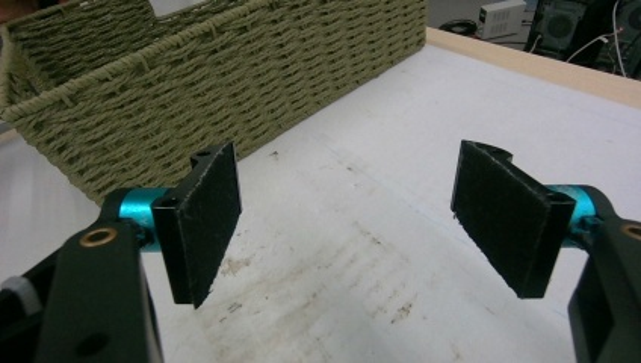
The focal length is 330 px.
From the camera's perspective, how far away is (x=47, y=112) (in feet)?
0.677

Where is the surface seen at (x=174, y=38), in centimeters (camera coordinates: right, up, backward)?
(-10.3, 10.1, -23.1)

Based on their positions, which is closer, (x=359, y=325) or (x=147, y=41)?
(x=359, y=325)

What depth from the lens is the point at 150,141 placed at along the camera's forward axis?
0.252 m

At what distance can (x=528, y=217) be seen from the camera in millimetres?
79

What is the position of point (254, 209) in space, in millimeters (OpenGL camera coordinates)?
(-53, -23, -264)

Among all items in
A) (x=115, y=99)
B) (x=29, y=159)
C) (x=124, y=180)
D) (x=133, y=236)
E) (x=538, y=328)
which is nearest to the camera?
(x=133, y=236)

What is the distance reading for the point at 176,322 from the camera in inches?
8.19

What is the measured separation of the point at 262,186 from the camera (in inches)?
11.04

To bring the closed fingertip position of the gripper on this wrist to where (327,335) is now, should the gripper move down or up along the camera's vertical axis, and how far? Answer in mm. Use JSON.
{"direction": "down", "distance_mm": 82}

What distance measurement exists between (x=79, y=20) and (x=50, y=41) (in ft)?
0.130

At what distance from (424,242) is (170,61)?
0.716ft

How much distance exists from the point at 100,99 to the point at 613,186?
0.353m

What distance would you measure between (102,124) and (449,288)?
25.3cm

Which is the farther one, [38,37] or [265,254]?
[38,37]

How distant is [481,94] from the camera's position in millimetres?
318

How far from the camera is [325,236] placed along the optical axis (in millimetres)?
234

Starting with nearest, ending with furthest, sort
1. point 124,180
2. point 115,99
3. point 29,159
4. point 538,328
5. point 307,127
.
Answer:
point 538,328, point 115,99, point 124,180, point 307,127, point 29,159

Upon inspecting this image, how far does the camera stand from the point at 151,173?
0.264 meters

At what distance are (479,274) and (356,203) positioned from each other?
0.096 m

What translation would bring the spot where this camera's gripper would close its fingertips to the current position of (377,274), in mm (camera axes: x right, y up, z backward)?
(27, -53, -96)

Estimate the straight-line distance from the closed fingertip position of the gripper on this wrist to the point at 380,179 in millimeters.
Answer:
157

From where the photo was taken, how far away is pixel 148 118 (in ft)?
0.800

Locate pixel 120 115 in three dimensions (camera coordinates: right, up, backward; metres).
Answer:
(-0.142, 0.046, -0.232)

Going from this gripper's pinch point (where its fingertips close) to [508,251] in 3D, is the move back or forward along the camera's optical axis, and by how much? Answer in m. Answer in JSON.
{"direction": "back", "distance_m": 0.025}

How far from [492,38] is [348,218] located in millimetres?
1917

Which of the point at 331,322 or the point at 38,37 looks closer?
the point at 331,322
